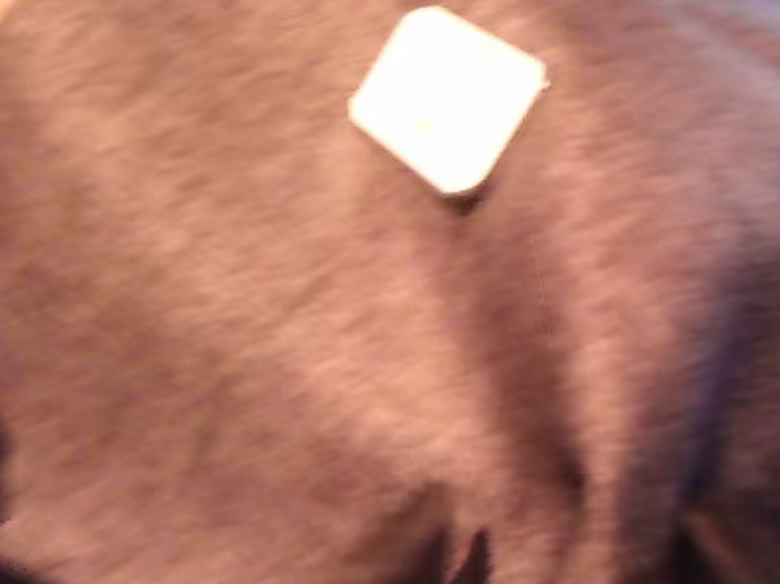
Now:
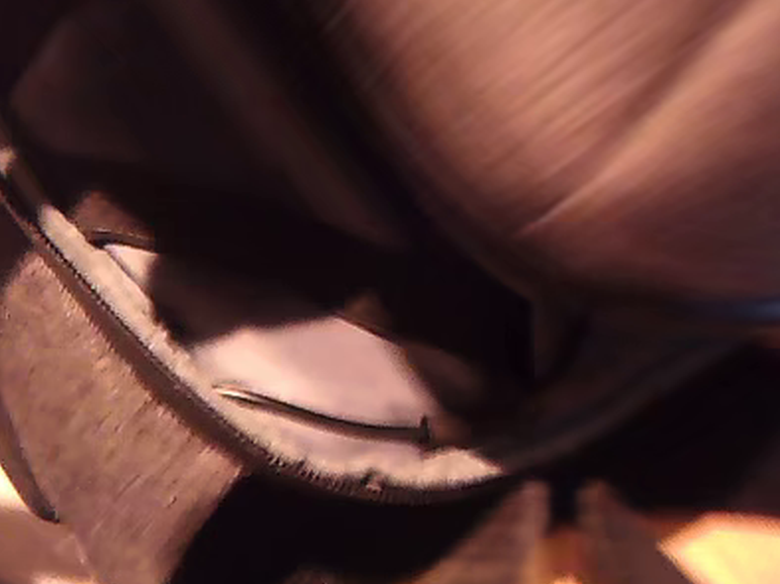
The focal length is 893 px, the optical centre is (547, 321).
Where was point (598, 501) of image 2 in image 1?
on the gripper
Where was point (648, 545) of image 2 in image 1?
on the gripper
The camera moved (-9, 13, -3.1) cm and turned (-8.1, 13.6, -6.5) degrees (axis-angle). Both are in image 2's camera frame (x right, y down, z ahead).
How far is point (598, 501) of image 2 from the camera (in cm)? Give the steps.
In image 1: it moves with the camera, so can't triangulate
Estimated depth: about 12.3 cm
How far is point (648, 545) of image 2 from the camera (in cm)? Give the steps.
In image 1: it moves with the camera, so can't triangulate
Estimated depth: about 10.8 cm
